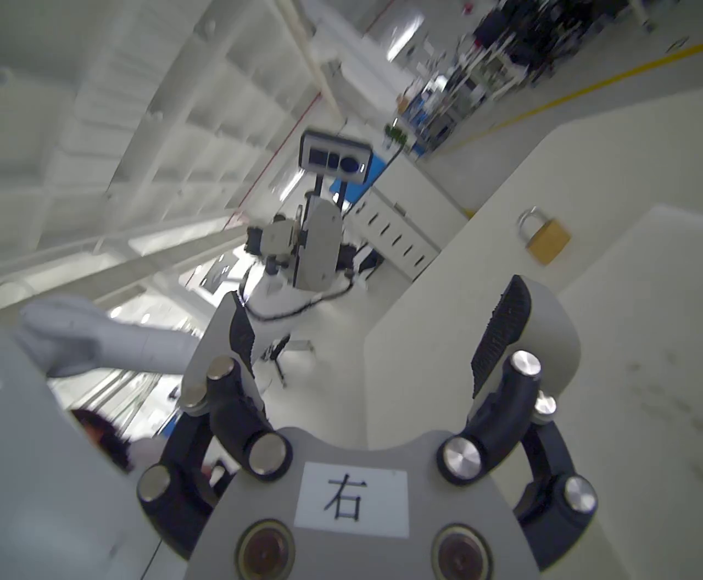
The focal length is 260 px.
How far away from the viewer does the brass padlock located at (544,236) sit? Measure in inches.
11.4 in.
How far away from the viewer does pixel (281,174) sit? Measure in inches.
221.2 in.
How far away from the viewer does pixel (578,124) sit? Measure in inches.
16.6 in.
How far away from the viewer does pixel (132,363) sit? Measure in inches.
17.2 in.
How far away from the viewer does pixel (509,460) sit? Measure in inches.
7.6 in.
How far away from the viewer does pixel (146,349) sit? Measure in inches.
17.4 in.
